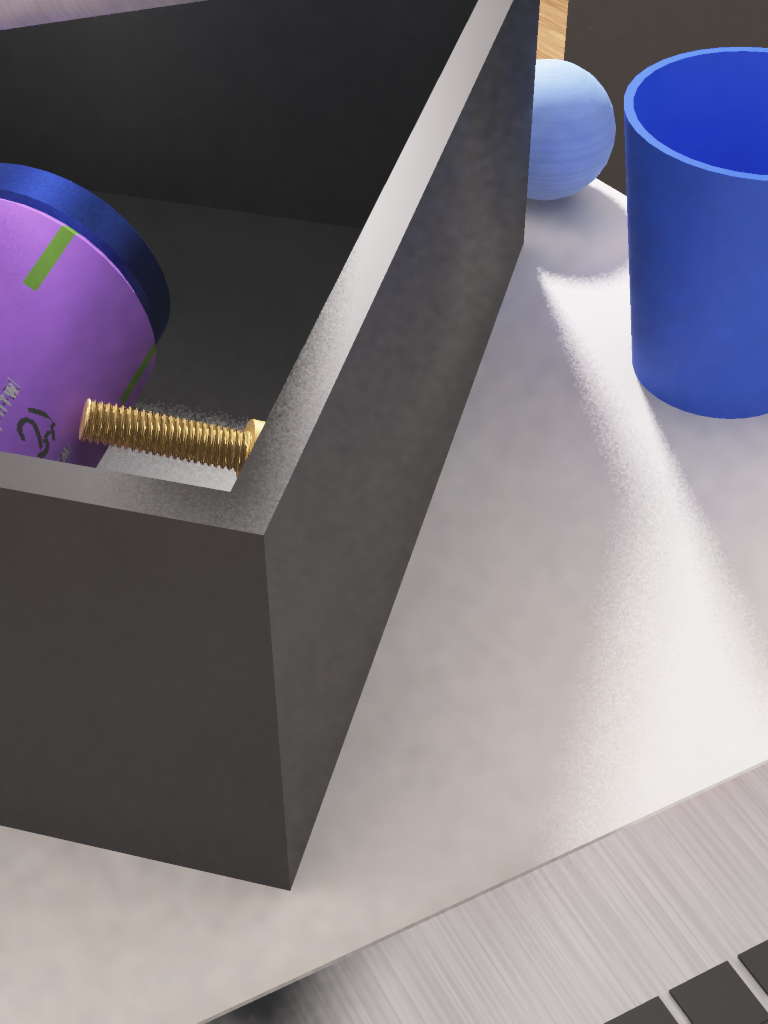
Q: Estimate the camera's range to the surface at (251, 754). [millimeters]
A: 351 mm
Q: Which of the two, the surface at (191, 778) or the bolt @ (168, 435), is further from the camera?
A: The bolt @ (168, 435)
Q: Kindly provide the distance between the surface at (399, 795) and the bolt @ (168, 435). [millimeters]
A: 114 mm
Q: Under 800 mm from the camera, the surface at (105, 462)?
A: Yes
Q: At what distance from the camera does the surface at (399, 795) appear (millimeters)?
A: 405 mm
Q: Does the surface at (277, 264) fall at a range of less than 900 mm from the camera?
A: Yes
